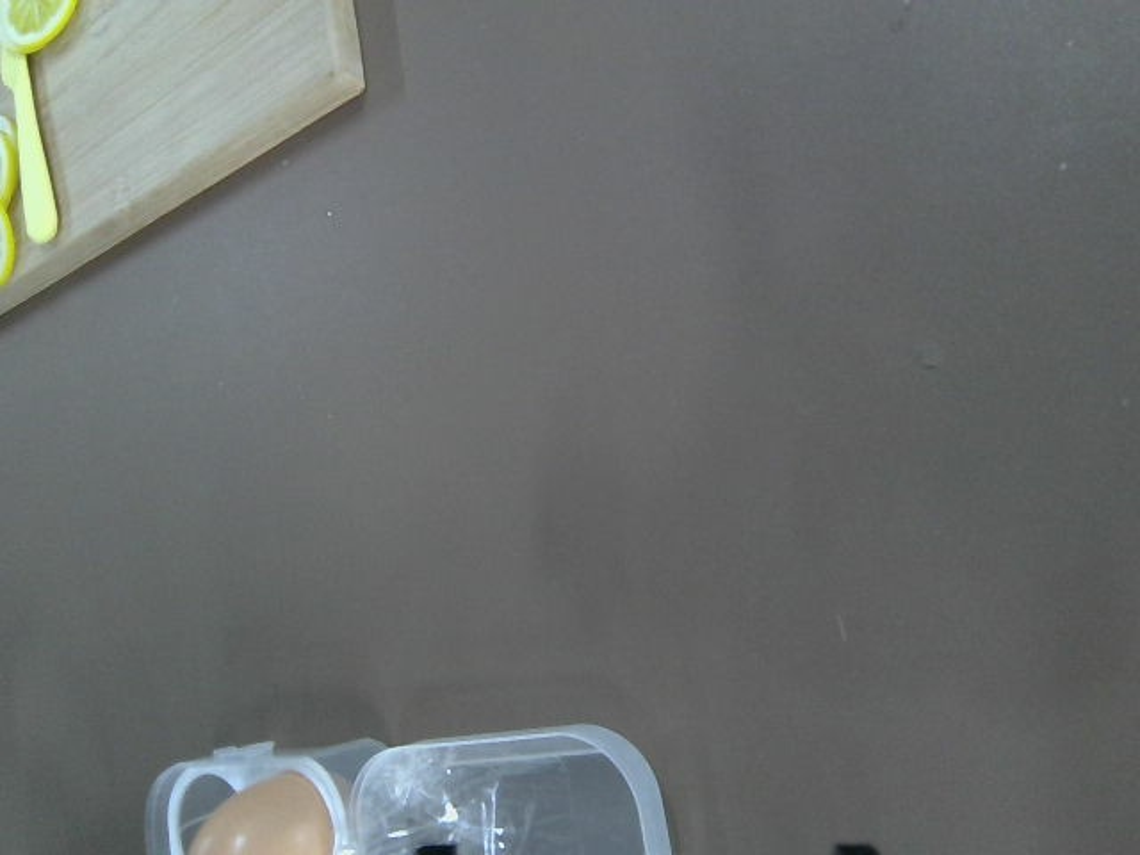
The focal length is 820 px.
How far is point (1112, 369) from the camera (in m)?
0.20
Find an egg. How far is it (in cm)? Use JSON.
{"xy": [278, 818], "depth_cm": 26.1}
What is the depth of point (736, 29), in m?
0.25
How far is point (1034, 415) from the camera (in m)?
0.20
